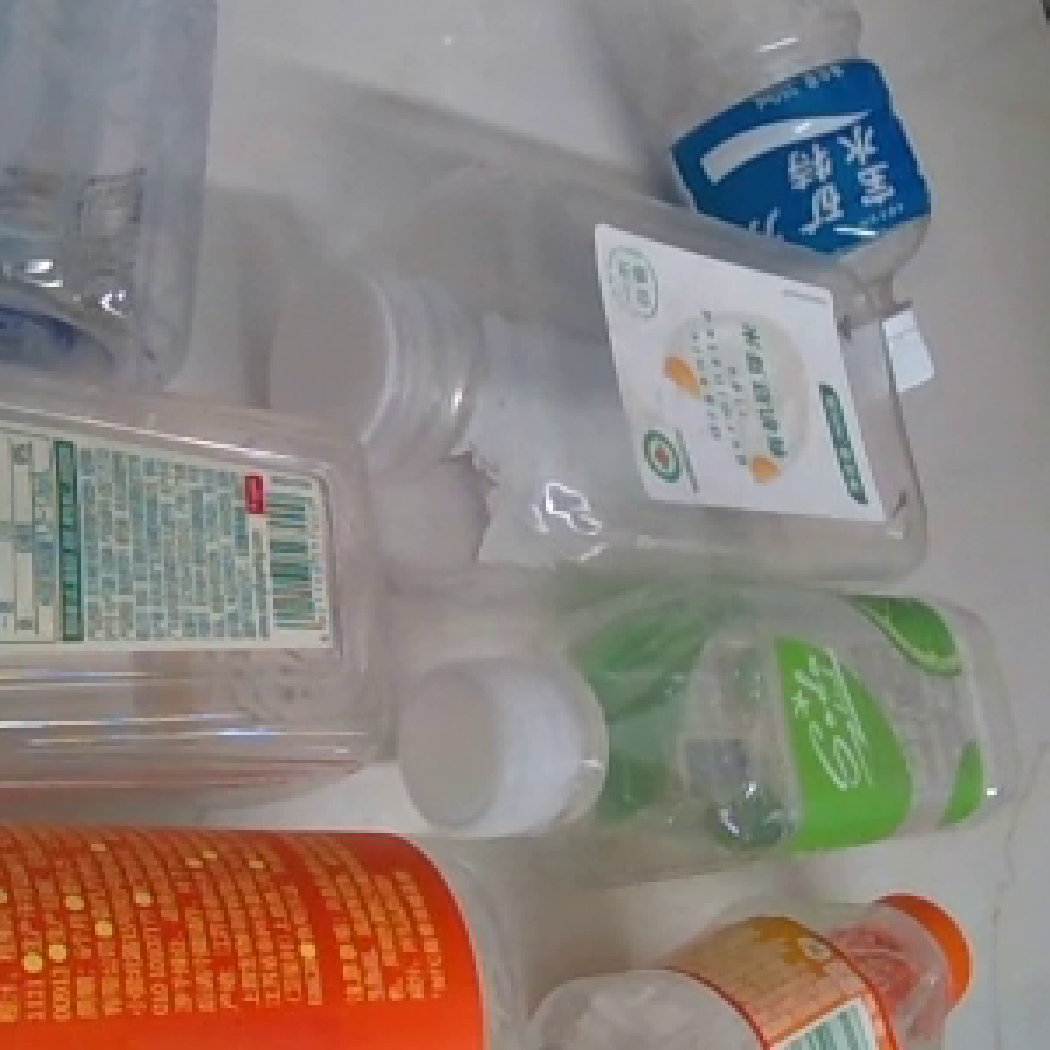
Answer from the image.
Prompt: Reading the picture upward from its lower edge, which comes last, the green-labelled bottle at <778, 726> or the small blue-labelled bottle at <778, 78>?
Response: The small blue-labelled bottle.

Prompt: If the picture were mirrored top-to-bottom, would the small blue-labelled bottle at <778, 78> then sit nearer the bottom edge than the green-labelled bottle at <778, 726>?
Response: Yes.

Prompt: Does the right half of the photo contain more or less of the small blue-labelled bottle at <778, 78> than the left half?
Response: More.

